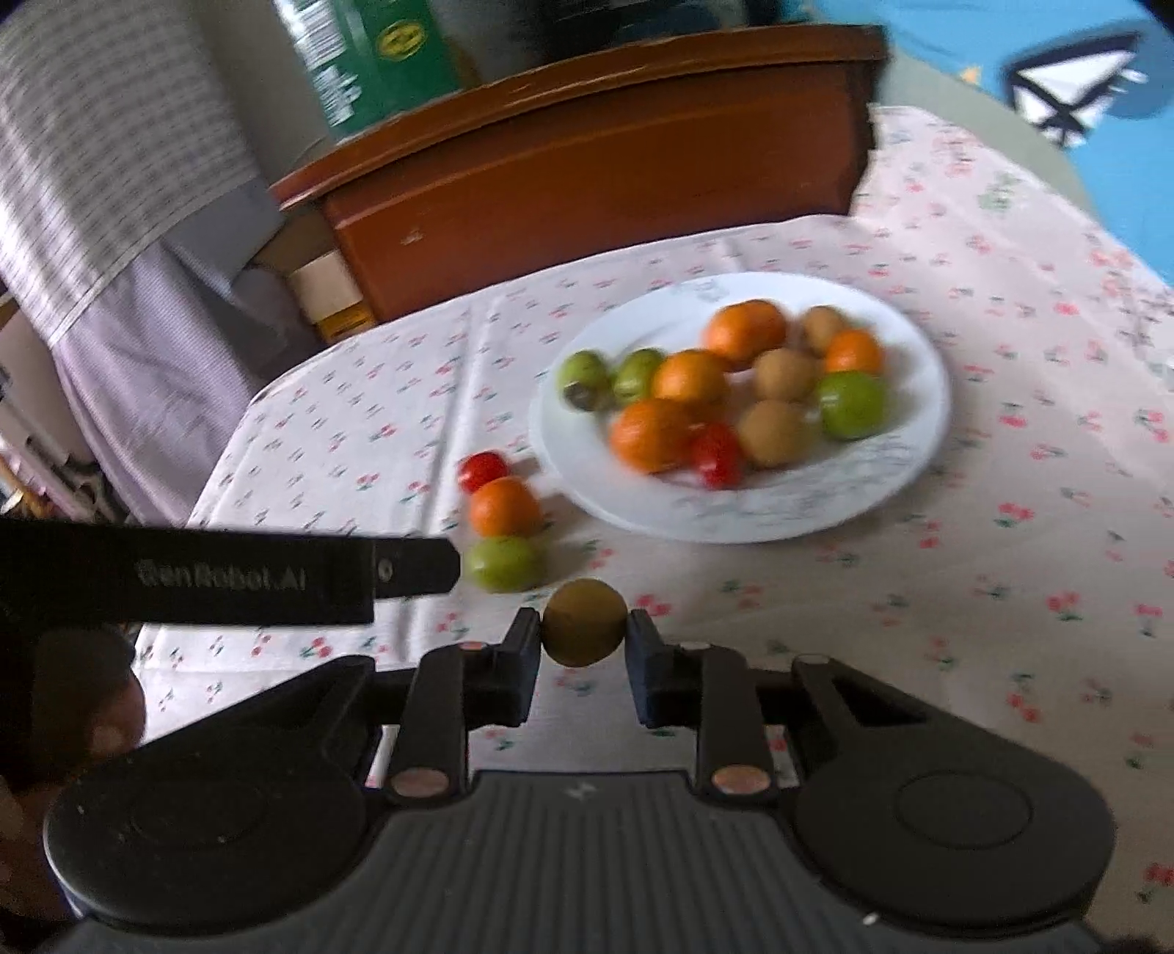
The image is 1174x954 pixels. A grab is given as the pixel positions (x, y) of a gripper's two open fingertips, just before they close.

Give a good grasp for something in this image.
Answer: [[449, 575], [576, 566]]

